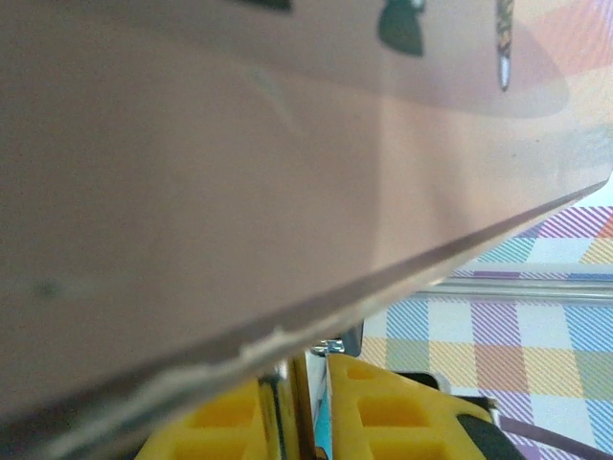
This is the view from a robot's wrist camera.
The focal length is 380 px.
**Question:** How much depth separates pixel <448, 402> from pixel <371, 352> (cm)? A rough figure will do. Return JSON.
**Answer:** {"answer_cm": 74}

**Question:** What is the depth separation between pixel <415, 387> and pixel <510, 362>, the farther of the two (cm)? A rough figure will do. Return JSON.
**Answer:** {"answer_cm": 66}

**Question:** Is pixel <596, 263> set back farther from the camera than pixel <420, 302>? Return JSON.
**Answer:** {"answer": false}

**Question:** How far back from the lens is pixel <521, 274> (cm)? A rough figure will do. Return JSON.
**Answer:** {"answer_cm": 77}

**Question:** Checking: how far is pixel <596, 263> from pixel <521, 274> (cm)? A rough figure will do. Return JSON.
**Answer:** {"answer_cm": 13}

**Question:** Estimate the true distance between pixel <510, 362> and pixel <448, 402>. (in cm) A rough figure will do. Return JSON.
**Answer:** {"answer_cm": 80}

